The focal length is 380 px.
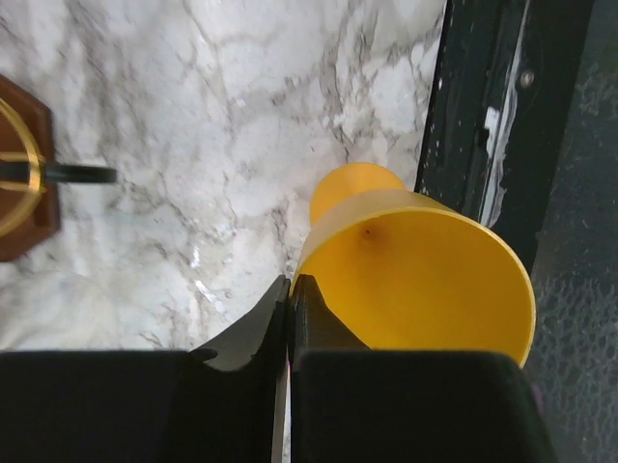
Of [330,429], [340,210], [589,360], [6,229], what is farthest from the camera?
[589,360]

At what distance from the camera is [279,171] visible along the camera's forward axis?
304 millimetres

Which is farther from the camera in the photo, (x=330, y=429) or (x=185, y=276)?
(x=185, y=276)

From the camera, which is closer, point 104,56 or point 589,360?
point 104,56

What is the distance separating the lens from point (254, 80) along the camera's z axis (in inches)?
11.33

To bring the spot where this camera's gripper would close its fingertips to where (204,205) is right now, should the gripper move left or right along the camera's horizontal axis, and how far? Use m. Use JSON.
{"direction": "left", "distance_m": 0.079}

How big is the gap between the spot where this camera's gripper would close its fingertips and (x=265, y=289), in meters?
0.18

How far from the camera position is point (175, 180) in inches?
11.61

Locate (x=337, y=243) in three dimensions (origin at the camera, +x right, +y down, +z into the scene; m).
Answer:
(0.013, 0.003, 0.192)

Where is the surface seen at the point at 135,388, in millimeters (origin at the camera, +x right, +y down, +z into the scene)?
(-15, 13, 32)

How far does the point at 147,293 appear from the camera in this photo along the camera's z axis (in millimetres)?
309

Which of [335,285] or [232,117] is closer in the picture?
[335,285]

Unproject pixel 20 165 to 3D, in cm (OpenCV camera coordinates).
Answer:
(-15.6, -3.8, 20.0)

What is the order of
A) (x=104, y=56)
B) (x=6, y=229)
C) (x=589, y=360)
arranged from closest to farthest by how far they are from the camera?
(x=6, y=229) → (x=104, y=56) → (x=589, y=360)

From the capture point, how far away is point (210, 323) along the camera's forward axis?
32.2cm

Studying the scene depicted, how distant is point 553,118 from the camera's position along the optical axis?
325mm

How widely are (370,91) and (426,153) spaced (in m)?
0.07

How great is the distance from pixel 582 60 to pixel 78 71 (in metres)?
0.40

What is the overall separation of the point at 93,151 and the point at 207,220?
0.10 m

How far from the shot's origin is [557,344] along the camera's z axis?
0.37 metres

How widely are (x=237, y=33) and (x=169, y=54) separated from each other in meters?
0.05

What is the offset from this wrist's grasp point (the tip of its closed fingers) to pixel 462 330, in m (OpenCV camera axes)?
(0.071, 0.022, 0.011)

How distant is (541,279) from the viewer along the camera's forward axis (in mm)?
356

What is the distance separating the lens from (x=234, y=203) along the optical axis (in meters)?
0.30

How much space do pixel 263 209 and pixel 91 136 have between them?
0.456 feet

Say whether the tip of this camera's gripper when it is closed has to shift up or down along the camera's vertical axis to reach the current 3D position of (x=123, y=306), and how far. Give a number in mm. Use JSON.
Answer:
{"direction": "down", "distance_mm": 39}

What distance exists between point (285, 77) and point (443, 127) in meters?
0.14
